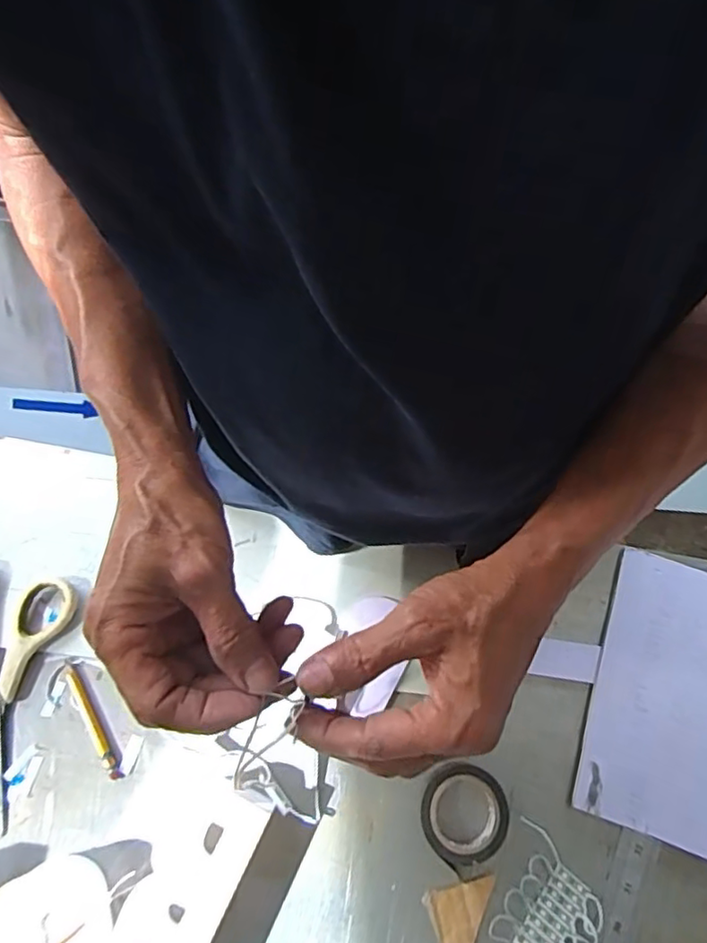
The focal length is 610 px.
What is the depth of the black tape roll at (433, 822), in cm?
42.5
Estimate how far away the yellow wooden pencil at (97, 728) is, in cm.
44.4
